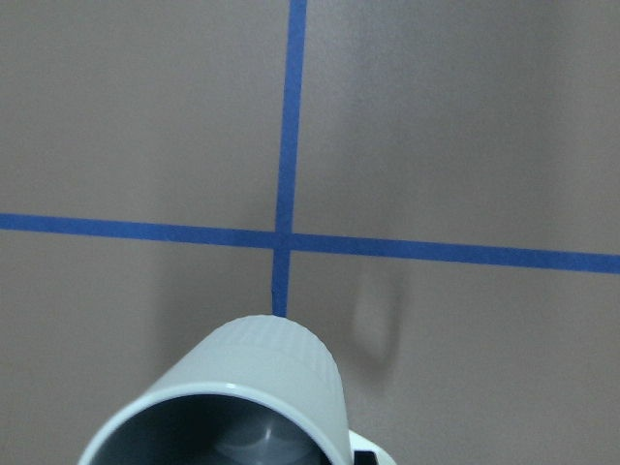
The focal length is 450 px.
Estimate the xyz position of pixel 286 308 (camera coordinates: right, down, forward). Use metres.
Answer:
(-0.015, 0.045, 0.261)

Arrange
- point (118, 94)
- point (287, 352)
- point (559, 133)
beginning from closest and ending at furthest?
1. point (287, 352)
2. point (559, 133)
3. point (118, 94)

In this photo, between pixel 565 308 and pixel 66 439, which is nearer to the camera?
pixel 565 308

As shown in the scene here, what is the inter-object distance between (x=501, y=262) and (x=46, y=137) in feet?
0.924

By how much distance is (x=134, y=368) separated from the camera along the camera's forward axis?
0.273m

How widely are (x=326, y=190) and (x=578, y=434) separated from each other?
0.629 ft

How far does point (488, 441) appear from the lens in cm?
24.8

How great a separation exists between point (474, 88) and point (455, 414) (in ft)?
0.595

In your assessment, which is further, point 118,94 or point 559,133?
point 118,94

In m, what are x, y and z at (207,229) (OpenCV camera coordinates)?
(-0.061, -0.001, 0.266)

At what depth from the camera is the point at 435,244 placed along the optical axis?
0.251m

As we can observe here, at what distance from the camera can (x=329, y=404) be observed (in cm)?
12.4

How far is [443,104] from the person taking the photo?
0.250 m

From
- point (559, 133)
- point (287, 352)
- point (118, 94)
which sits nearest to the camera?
point (287, 352)

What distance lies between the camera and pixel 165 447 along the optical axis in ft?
0.504

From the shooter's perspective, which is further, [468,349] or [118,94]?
[118,94]

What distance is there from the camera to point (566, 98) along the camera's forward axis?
0.242 metres

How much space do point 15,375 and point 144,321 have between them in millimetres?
95

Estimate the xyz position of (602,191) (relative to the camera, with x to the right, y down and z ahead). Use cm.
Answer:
(15.6, -2.1, 24.0)

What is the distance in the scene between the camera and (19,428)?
0.282 m

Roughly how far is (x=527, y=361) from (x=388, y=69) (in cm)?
18.0

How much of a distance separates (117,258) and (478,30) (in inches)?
9.73

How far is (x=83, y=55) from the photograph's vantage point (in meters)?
0.275
